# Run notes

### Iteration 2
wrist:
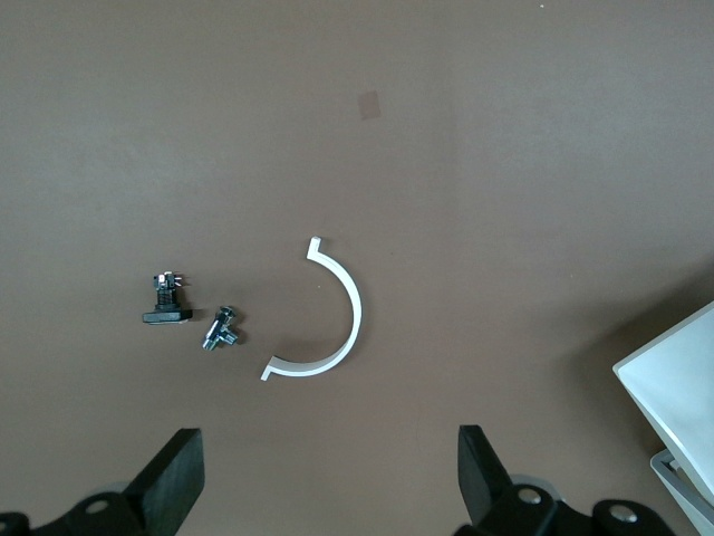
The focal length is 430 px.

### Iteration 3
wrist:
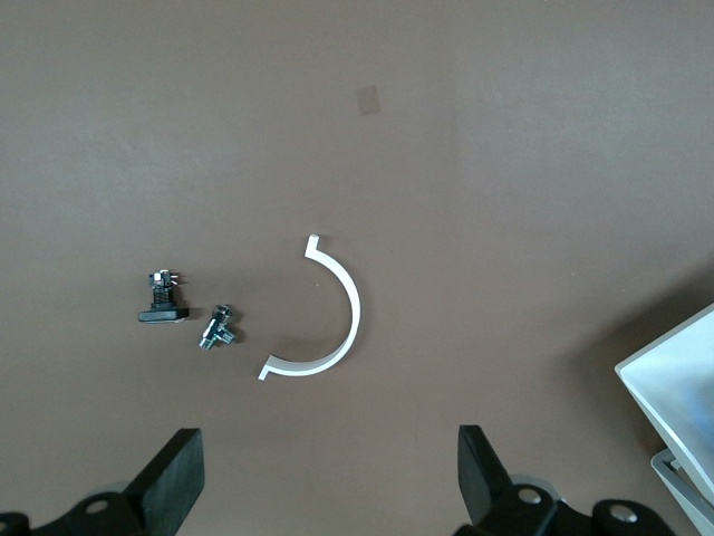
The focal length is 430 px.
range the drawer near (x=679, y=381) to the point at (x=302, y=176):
517 mm.
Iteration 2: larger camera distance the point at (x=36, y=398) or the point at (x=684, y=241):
The point at (x=36, y=398).
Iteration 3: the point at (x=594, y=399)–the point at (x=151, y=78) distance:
666 mm.
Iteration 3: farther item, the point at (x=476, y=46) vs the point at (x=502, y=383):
The point at (x=502, y=383).
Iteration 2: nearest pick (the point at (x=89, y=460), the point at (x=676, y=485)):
The point at (x=676, y=485).
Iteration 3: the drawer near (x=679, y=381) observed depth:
519 mm.
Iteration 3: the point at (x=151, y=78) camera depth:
504 mm.
